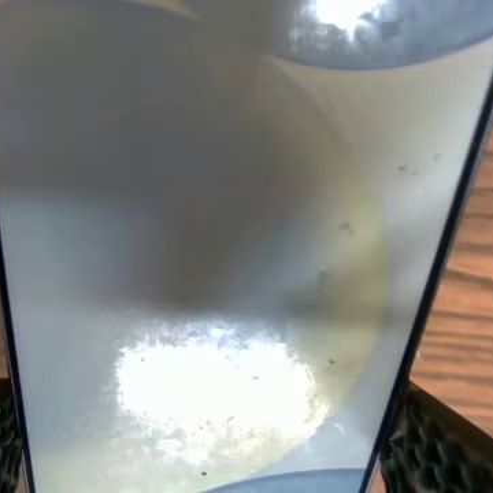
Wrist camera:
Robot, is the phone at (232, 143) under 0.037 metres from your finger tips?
No.
